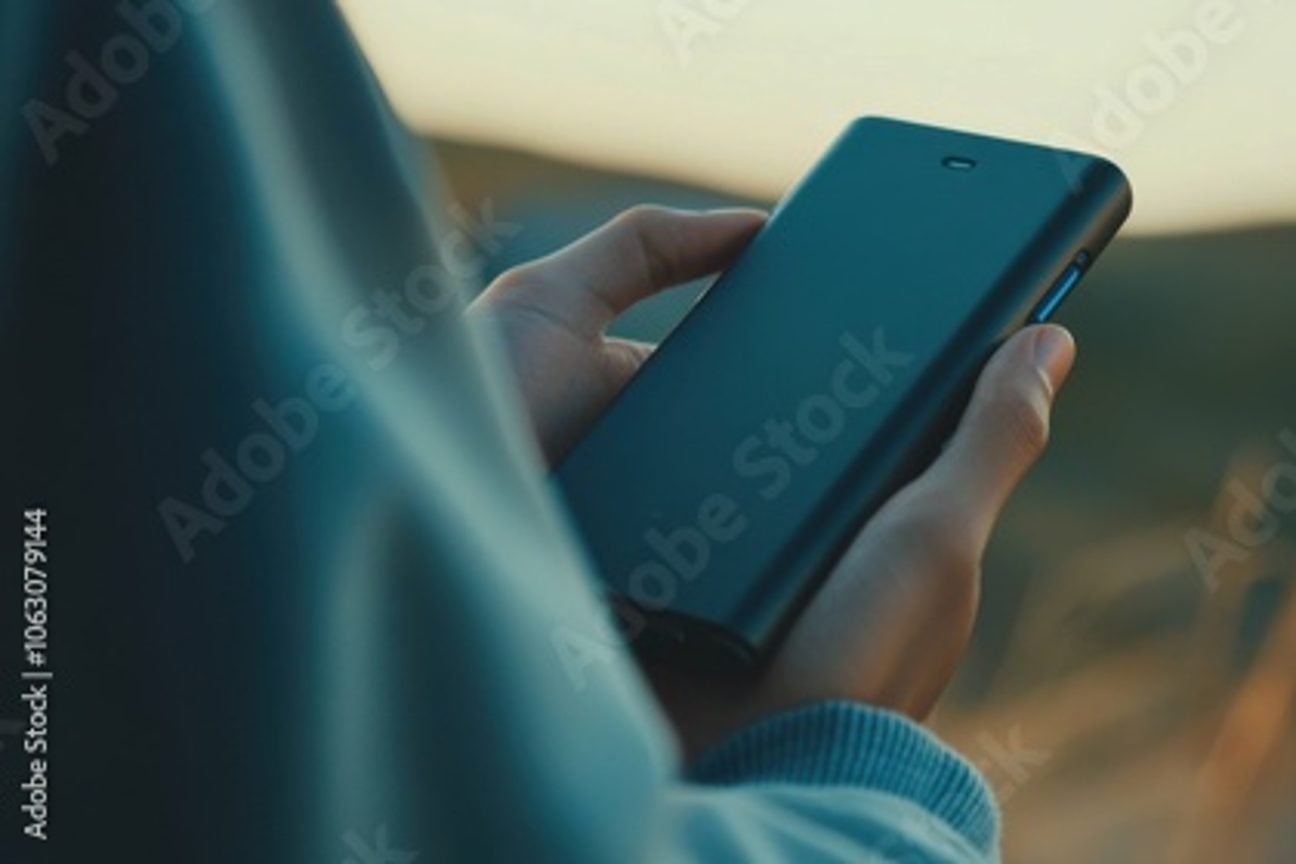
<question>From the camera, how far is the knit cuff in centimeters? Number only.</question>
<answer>97.0</answer>
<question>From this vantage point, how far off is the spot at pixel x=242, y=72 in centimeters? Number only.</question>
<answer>78.6</answer>
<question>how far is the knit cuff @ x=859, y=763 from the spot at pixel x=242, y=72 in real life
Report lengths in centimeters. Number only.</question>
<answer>28.9</answer>
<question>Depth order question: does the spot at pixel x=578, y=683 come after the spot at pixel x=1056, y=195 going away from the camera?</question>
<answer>No</answer>
